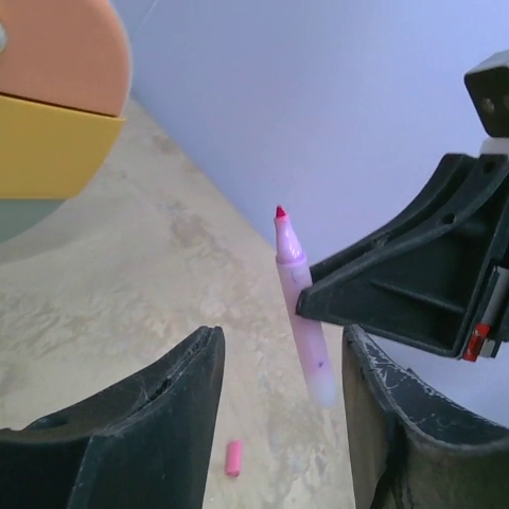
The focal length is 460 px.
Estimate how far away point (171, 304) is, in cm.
49.5
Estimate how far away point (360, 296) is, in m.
0.22
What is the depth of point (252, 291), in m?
0.62
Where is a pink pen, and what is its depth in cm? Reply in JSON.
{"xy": [294, 273], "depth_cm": 20.7}
